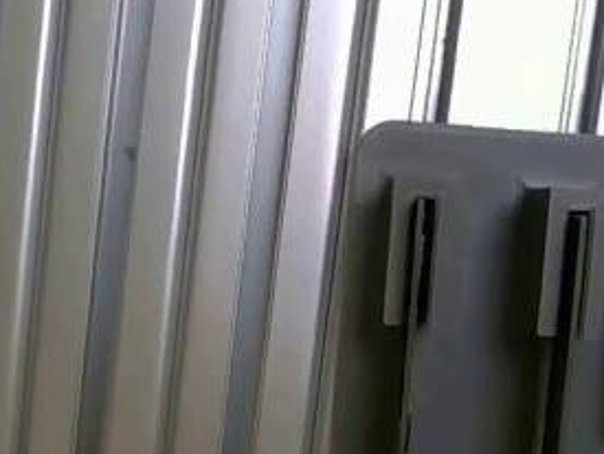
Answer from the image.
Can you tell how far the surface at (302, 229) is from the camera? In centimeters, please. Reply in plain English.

The z-distance from the camera to the surface at (302, 229) is 23.2 cm.

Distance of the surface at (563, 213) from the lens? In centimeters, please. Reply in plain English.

The surface at (563, 213) sits 19.9 cm from the camera.

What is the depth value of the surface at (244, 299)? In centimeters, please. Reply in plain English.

The camera sees the surface at (244, 299) at a depth of 23.4 cm.

